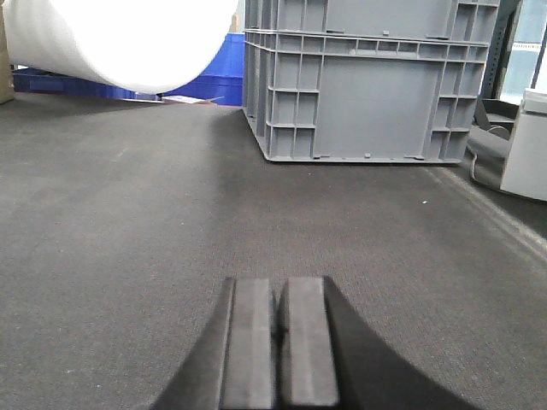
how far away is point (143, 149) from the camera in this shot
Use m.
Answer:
I'd say 0.822 metres.
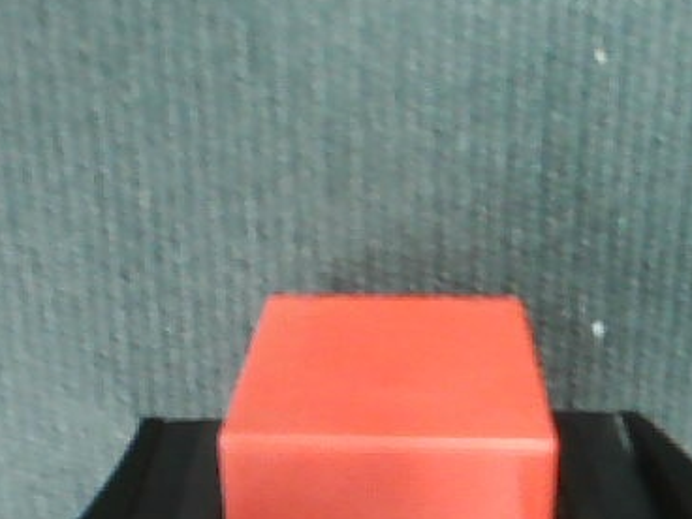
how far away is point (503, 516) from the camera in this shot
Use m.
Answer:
I'd say 0.092 metres.
